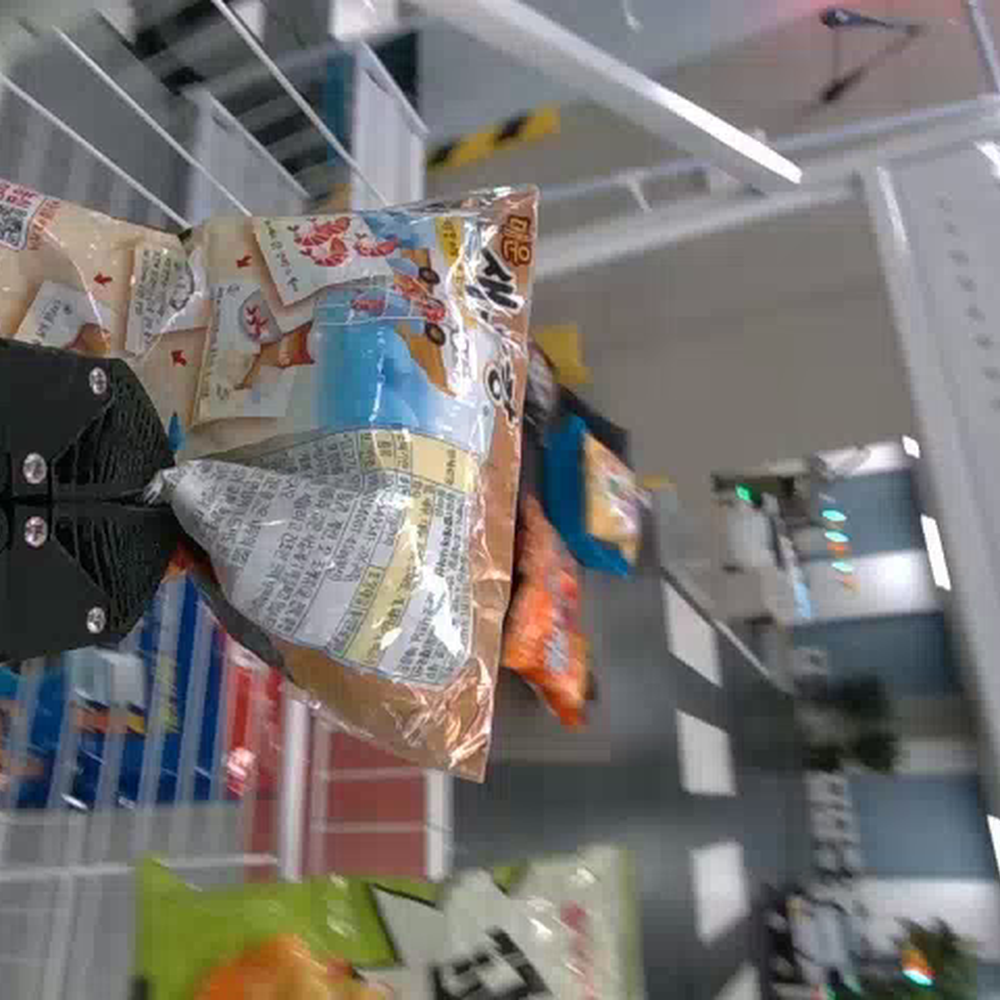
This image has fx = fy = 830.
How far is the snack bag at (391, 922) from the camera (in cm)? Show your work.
Real size: about 21.5 cm
Opposite edges: (138, 922), (636, 922)
Size in the image = 636 - 138 = 498 px
Depth = focal length * real size / size in the image = 830 * 21.5 / 498 = 35.8 cm
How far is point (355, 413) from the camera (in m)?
0.177
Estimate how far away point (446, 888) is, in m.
0.372
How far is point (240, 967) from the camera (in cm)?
33.8
